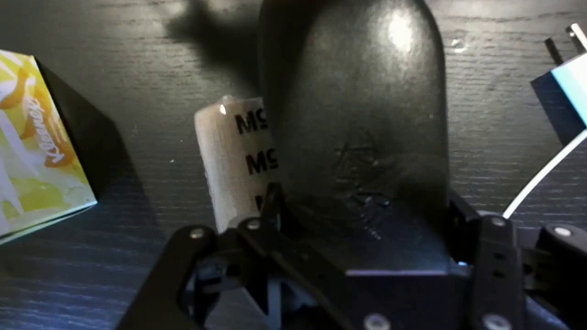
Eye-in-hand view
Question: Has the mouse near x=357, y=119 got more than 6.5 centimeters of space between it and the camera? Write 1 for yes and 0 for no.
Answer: 1

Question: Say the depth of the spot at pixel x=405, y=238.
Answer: Roughly 13.7 centimeters.

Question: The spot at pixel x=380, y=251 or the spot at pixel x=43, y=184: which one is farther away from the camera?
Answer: The spot at pixel x=43, y=184.

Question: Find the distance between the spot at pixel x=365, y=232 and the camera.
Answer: Roughly 13.7 centimeters.

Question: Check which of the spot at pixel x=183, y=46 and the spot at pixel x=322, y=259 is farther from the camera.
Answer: The spot at pixel x=183, y=46.

